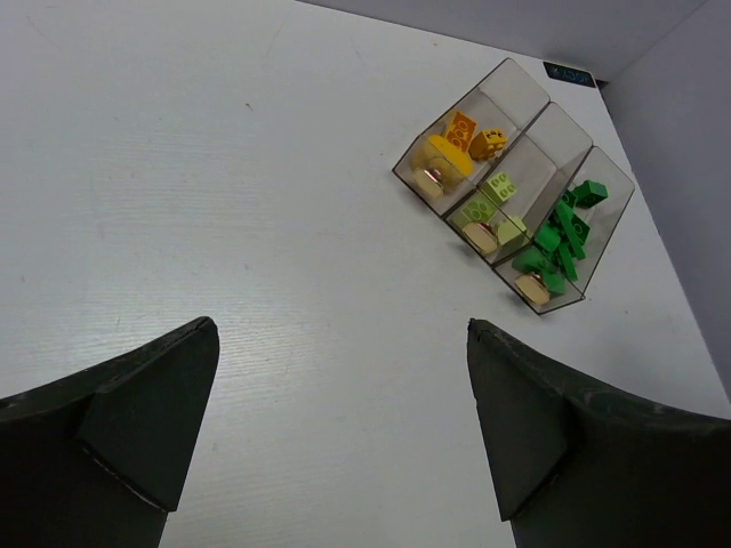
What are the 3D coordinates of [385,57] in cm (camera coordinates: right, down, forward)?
(3.6, -28.1, 56.7)

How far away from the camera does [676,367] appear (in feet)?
1.872

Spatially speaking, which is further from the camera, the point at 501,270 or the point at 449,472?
the point at 501,270

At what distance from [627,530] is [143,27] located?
54.2cm

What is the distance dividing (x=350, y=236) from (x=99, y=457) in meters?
0.380

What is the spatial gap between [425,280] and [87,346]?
0.309 m

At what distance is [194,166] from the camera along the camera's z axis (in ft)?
1.364

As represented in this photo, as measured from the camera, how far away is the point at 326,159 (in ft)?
1.562

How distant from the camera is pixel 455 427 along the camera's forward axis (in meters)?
0.422

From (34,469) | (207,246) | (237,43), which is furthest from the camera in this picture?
(237,43)

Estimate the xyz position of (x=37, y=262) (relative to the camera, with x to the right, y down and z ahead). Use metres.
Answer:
(-0.244, -0.013, 0.339)

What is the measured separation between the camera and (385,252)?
0.462 metres

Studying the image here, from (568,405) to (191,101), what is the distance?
17.98 inches

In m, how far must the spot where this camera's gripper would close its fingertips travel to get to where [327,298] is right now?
0.272

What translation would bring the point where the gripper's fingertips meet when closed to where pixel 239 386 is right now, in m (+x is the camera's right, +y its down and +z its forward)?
(-0.090, 0.071, 0.213)

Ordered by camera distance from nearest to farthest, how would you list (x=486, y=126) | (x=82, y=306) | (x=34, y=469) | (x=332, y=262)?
(x=34, y=469)
(x=82, y=306)
(x=332, y=262)
(x=486, y=126)

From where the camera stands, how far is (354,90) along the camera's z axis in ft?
1.727

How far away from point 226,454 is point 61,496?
0.960ft

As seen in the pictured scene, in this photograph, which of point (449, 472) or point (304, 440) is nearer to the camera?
point (304, 440)

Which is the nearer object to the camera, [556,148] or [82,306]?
[82,306]

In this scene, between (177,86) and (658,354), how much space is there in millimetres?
643

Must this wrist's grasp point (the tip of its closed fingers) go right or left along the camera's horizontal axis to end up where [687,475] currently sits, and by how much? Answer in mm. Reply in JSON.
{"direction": "right", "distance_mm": 44}

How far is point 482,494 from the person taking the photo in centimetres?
40.9

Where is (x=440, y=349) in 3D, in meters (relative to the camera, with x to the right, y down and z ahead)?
(0.083, 0.071, 0.447)

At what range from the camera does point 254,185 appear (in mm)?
432

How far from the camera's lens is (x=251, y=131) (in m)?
0.452

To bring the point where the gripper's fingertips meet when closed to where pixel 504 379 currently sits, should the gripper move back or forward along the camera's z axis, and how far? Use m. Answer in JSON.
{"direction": "back", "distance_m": 0.039}
